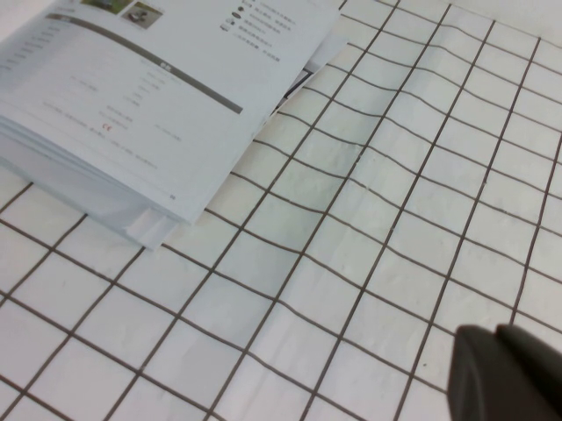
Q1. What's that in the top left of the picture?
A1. It's a stack of white printed pages, like a booklet or manual.

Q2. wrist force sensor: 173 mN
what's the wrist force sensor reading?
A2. 173 mN

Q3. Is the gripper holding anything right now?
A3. I can't see it holding anything; only a dark, blurry part shows at the edge of the frame.

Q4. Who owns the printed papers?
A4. The photo doesn't show who owns them, so I can't tell.

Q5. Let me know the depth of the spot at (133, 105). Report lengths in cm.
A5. 41.0

